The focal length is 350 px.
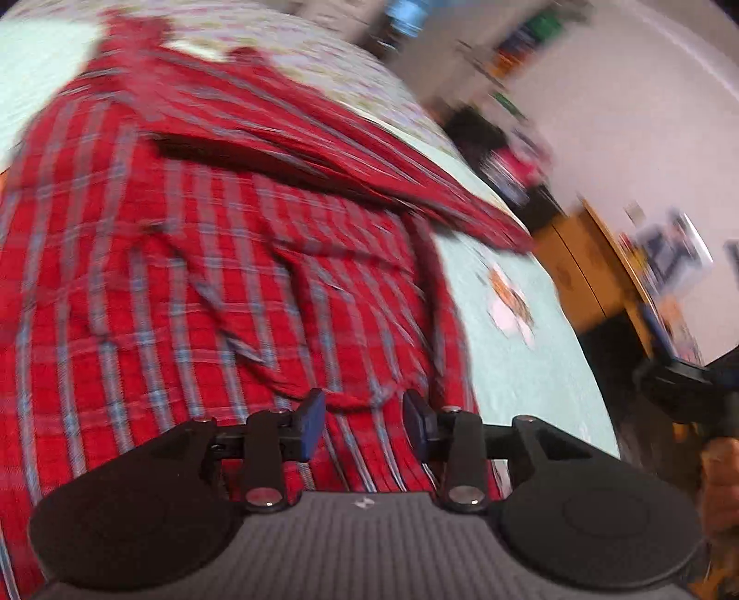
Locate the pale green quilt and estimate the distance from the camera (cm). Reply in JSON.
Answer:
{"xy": [545, 369], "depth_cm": 46.3}

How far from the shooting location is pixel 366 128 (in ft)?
1.55

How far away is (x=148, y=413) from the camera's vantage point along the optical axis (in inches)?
5.40

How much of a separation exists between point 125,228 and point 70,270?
0.04m

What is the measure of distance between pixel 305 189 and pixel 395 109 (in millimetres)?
572

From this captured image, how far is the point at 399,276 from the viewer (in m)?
0.31

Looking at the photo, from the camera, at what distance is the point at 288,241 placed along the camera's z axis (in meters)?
0.25

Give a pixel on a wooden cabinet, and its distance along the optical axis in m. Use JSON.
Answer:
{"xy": [587, 281], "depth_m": 1.093}

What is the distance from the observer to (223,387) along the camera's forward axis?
0.17 meters

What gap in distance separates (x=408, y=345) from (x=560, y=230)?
121.9 cm

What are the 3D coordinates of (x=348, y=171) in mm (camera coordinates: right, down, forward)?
(-14, -146, 329)

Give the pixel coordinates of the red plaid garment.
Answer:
(194, 277)

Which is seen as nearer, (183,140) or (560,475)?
(560,475)

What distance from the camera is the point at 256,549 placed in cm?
4.8

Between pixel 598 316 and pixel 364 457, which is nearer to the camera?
pixel 364 457

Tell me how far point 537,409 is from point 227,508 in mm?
423

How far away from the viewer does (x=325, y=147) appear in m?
0.35

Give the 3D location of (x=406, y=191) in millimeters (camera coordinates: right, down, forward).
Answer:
(50, -140, 372)

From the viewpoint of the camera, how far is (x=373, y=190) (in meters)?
0.34

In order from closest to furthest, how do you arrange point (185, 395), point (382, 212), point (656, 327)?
point (185, 395)
point (382, 212)
point (656, 327)
